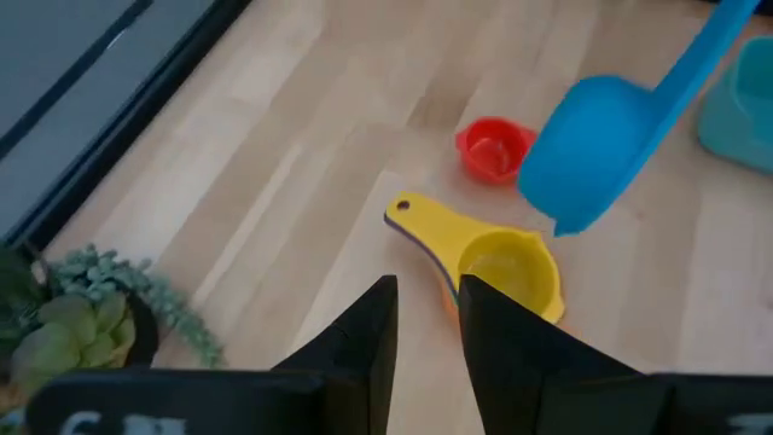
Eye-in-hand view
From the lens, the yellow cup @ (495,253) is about twenty-nine centimetres away.
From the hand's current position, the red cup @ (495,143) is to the right.
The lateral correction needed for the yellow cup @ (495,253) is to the right.
